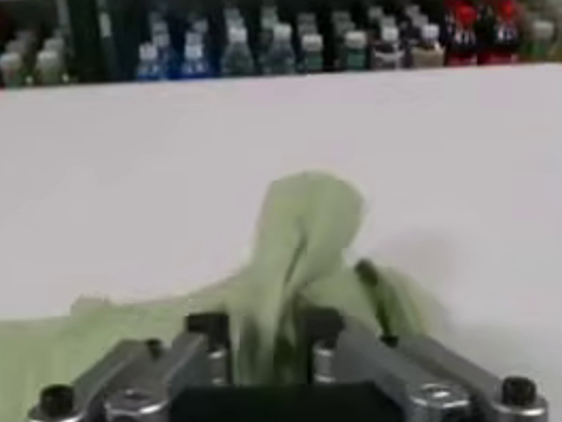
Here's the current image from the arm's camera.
Estimate depth: the point at column 558, row 43. Roughly is fine. Write numbers in words.
fifty-three inches
Estimate depth: the point at column 467, row 293. Roughly is fine. Write numbers in words.
thirteen inches
How far apart are the point at column 247, row 204 and the point at column 408, row 26 in real space, point to point? Roughly is fine. Write numbers in words.
forty-one inches
What depth does the camera see the point at column 408, row 26 at? Roughly is fine. Write numbers in words.
fifty-three inches
Is the point at column 287, row 34 in excess of 100 inches from the lens?
no
Say how much deeper the point at column 54, row 117 sits than the point at column 58, row 331. Roughly is fine. Write numbers in words.
eight inches
What is the Euclidean distance between the point at column 467, row 293 and the point at column 58, row 331? Roughly is fine. Write numbers in words.
seven inches
